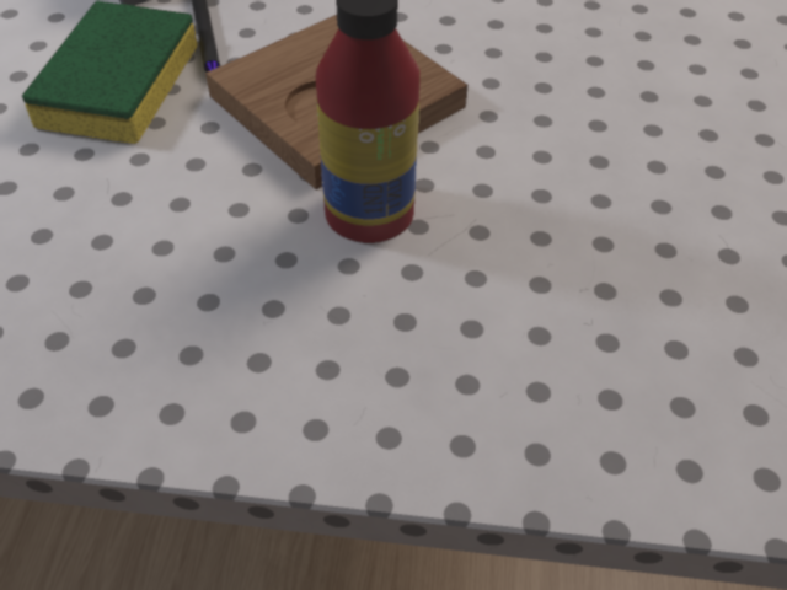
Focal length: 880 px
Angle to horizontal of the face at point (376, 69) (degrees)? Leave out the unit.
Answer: 63
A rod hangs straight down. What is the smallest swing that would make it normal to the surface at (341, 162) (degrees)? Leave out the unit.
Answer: 90
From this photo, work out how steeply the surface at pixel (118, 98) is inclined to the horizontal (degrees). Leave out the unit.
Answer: 0
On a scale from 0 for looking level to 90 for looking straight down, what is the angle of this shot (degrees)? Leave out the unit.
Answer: 50
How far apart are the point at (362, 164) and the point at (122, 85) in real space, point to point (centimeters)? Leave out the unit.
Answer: 19.5
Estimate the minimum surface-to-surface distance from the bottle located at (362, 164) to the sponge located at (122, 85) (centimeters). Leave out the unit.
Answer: 13.3
